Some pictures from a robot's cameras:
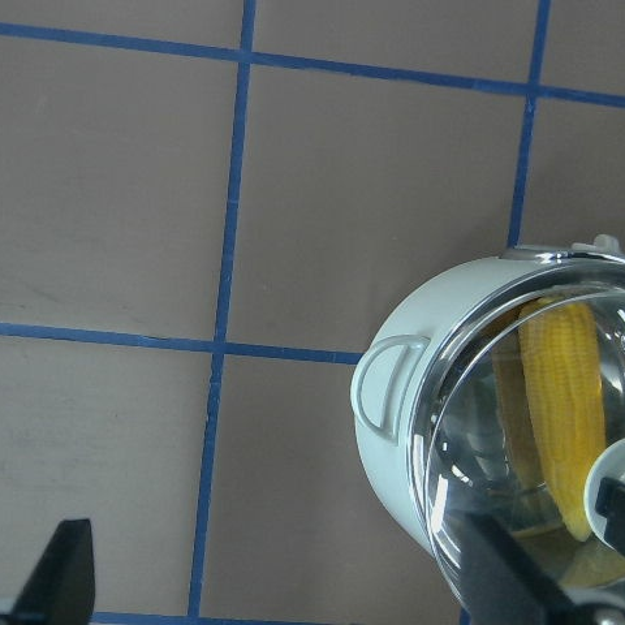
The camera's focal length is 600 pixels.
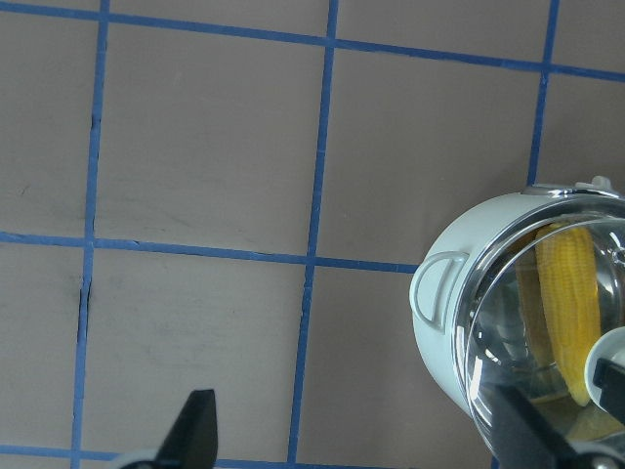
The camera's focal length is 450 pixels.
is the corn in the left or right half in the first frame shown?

right

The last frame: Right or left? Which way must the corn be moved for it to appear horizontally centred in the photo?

left

